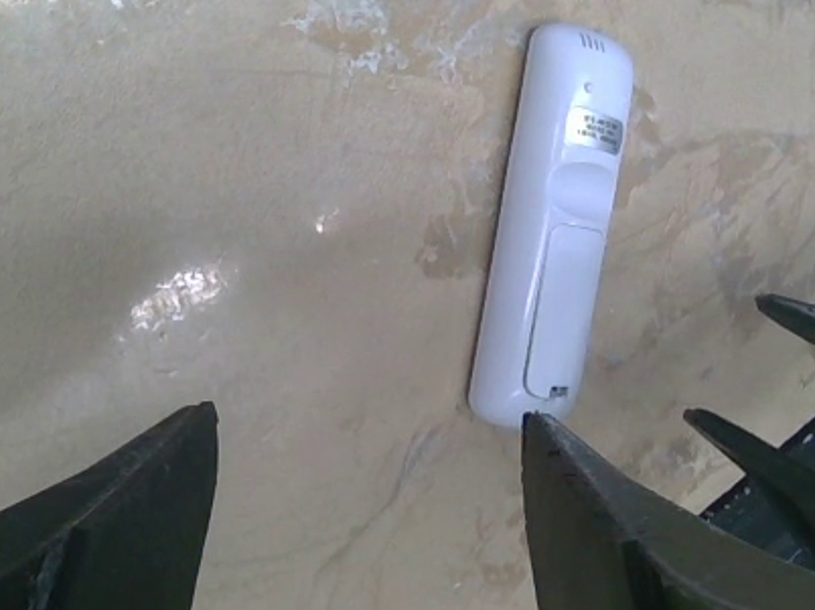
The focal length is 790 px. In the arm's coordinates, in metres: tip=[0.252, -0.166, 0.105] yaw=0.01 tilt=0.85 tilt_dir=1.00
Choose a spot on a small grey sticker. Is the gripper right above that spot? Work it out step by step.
Small grey sticker: at (597, 130)
Going straight down, the gripper lands at: (200, 333)
Gap right in the image ≈ 0.133 m
Gap up in the image ≈ 0.061 m
Image right, in the arm's axes = (cos(yaw), sin(yaw)) = (cos(0.01), sin(0.01)) = (1.000, 0.010)
Image up, in the arm's axes = (-sin(yaw), cos(yaw)) = (-0.010, 1.000)
Move = gap right × image right + gap up × image up = 0.133 × (1.000, 0.010) + 0.061 × (-0.010, 1.000) = (0.132, 0.062) m
New position = tip + move = (0.252, -0.166) + (0.132, 0.062) = (0.384, -0.104) m
Distance to move = √(0.132² + 0.062²) = 0.146 m
Lined up (within 0.02 m)? 0.146 ≥ 0.02, so no
